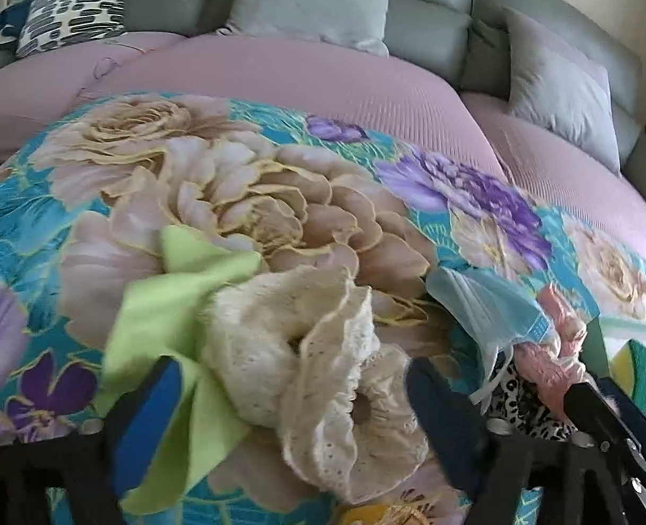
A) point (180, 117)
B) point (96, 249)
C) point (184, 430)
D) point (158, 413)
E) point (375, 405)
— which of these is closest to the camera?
point (158, 413)

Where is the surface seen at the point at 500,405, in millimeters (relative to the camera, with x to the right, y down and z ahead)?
(97, 74, 143)

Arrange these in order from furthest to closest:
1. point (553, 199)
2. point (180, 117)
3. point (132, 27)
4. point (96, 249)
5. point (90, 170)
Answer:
point (132, 27) > point (553, 199) > point (180, 117) > point (90, 170) > point (96, 249)

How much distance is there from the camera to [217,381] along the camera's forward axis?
125 millimetres

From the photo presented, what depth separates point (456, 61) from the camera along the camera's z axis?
74.1cm

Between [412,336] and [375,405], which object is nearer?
[375,405]

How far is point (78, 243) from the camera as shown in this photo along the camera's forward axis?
173 mm

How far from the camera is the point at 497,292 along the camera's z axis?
0.167m

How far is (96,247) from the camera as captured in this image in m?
0.175

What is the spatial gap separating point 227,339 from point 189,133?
0.232 m

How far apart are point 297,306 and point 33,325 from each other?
161 mm

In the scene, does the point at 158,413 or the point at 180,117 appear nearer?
the point at 158,413

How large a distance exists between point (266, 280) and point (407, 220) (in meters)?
0.140

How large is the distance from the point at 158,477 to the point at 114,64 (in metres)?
0.709

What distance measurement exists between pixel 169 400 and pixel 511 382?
0.160m

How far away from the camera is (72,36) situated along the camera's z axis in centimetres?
55.6

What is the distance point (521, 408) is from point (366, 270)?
0.129m

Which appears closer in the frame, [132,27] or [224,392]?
[224,392]

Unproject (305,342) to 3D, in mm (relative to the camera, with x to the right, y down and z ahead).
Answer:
(-7, 33, 134)

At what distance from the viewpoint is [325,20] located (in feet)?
1.982

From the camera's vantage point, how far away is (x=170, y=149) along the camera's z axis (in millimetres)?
254

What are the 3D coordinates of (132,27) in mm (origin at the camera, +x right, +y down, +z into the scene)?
(-584, -769, 703)

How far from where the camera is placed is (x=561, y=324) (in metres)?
0.160
